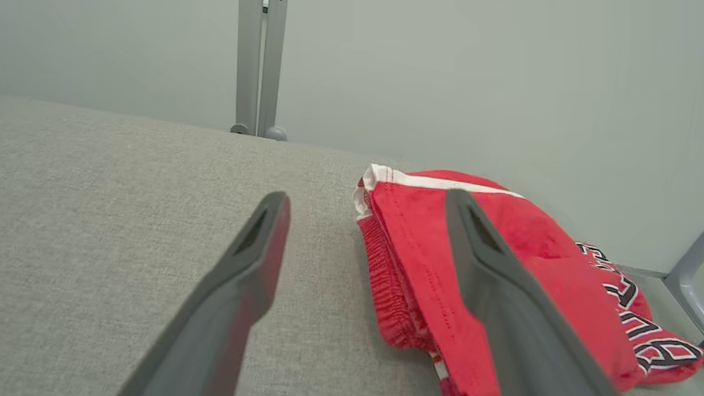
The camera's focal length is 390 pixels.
Operator: How long would a straight line from the point at x=609, y=71 to the point at x=657, y=28 be? [mm] A rough figure will do.
Robot: About 93 millimeters
Operator: Which is the more faraway one, the point at x=185, y=135 or the point at x=657, y=28?
Robot: The point at x=657, y=28
Operator: How far does the camera sit from the point at x=609, y=71? [mm] A rough figure will do.
Robot: About 648 millimeters
Operator: Next, the distance between the point at x=398, y=141 and the point at x=138, y=154. [mm] A rough figure will do.
Robot: About 491 millimeters
Operator: Need to know if the point at x=315, y=3 is further from the camera than the point at x=398, y=141.
Robot: No
Operator: Compute the depth of the point at x=596, y=306 in camera coordinates. [mm] A rough figure will do.
Robot: About 240 millimeters
